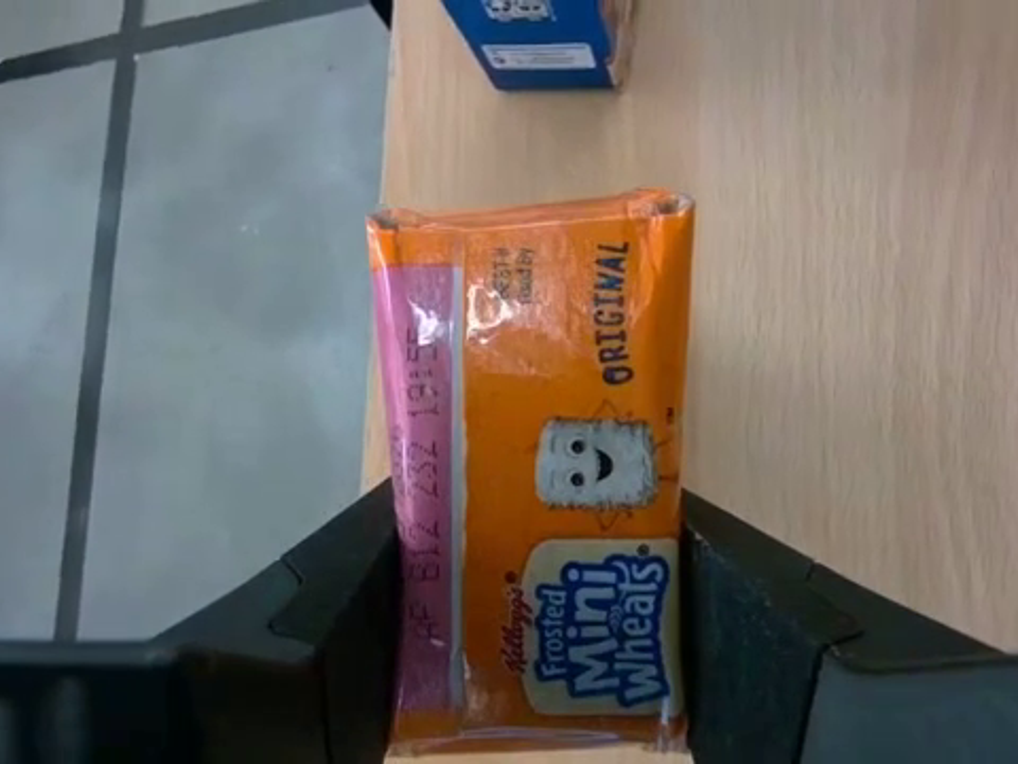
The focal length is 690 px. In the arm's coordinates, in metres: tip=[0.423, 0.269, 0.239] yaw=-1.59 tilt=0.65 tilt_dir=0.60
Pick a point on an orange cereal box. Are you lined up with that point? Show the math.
Orange cereal box: pixel (531, 296)
Going straight down, the gripper lands at: (534, 507)
Error right in the picture ≈ 0.011 m
Error up in the picture ≈ 0.024 m
Picture right, in the arm's axes = (cos(yaw), sin(yaw)) = (cos(-1.59), sin(-1.59)) = (-0.019, -1.000)
Picture up, in the arm's axes = (-sin(yaw), cos(yaw)) = (1.000, -0.019)
Move = error right × picture right + error up × picture up = 0.011 × (-0.019, -1.000) + 0.024 × (1.000, -0.019) = (0.024, -0.011) m
New position = tip + move = (0.423, 0.269) + (0.024, -0.011) = (0.447, 0.258) m
Distance to move = √(0.024² + (-0.011)²) = 0.026 m
Lined up (within 0.02 m)? 0.026 ≥ 0.02, so no
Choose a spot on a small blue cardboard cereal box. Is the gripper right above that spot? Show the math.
Small blue cardboard cereal box: pixel (548, 43)
Going straight down, the gripper lands at: (534, 507)
Error right in the picture ≈ -0.015 m (measured parallel to the ground, though from here the point appears right of the landing spot)
Error up in the picture ≈ 0.128 m
Picture right, in the arm's axes = (cos(yaw), sin(yaw)) = (cos(-1.59), sin(-1.59)) = (-0.019, -1.000)
Picture up, in the arm's axes = (-sin(yaw), cos(yaw)) = (1.000, -0.019)
Move = error right × picture right + error up × picture up = -0.015 × (-0.019, -1.000) + 0.128 × (1.000, -0.019) = (0.128, 0.013) m
New position = tip + move = (0.423, 0.269) + (0.128, 0.013) = (0.551, 0.282) m
Distance to move = √(0.128² + 0.013²) = 0.129 m
Lined up (within 0.02 m)? 0.129 ≥ 0.02, so no
